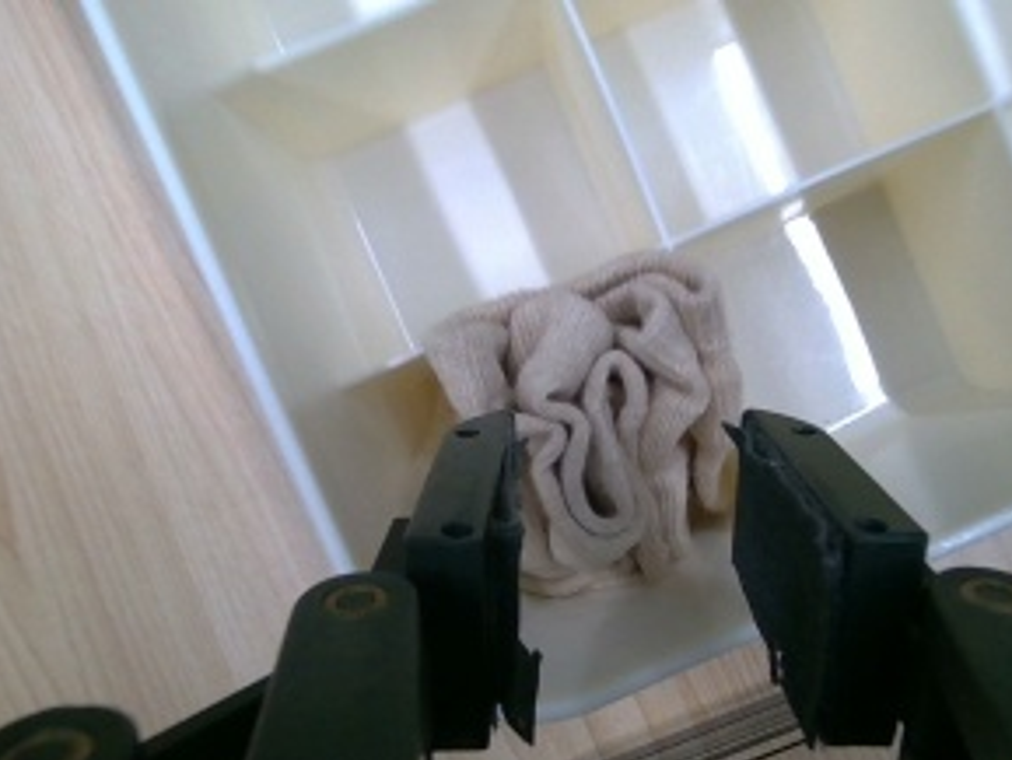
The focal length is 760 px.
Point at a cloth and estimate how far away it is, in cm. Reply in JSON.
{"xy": [597, 355], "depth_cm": 12.6}
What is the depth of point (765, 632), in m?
0.088
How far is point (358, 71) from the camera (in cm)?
14.7
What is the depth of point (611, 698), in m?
0.107
